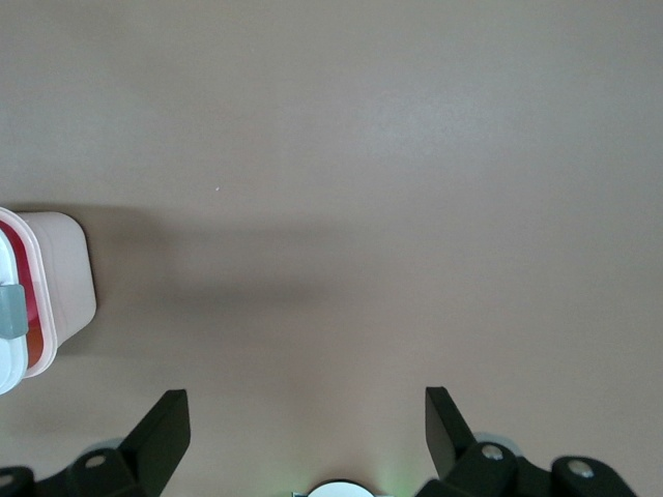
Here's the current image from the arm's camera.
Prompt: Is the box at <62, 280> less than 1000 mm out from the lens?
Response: yes

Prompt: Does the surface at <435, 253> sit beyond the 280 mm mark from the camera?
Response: yes

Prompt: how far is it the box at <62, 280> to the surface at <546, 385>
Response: 757 mm

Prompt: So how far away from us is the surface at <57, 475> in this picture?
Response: 103 mm

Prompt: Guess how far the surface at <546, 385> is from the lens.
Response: 654 mm

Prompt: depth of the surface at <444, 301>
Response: 634 mm

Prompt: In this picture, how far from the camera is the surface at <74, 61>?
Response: 591 mm

